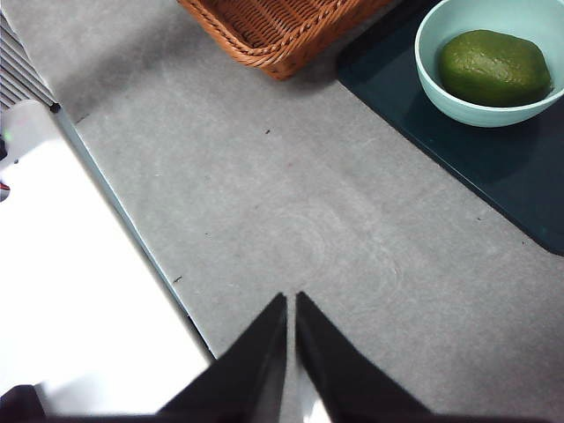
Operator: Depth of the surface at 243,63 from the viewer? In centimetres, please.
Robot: 33.9
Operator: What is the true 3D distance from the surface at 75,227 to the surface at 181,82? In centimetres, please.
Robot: 18.3
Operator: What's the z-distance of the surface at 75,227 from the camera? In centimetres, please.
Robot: 38.4
